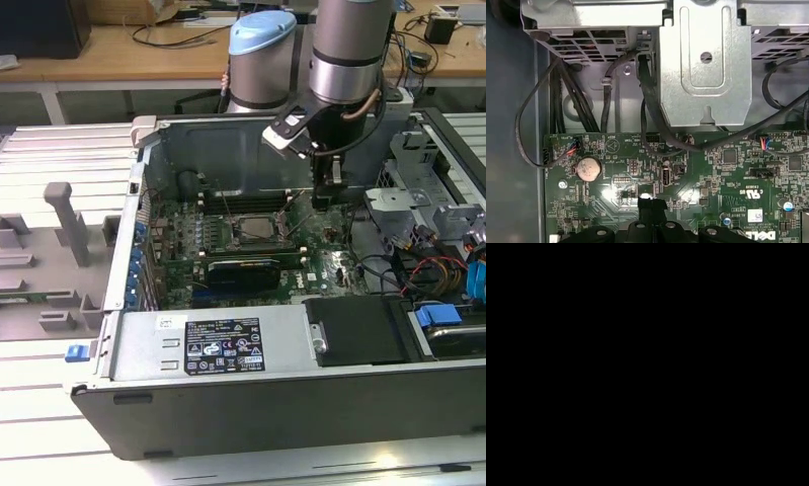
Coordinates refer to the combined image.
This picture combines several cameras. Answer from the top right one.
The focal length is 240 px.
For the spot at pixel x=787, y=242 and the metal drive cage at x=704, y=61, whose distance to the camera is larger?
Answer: The spot at pixel x=787, y=242.
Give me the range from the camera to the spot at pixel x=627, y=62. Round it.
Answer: 21 cm.
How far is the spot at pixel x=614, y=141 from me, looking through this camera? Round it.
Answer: 21 cm.
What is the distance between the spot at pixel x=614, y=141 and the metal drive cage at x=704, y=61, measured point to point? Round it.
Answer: 11 cm.
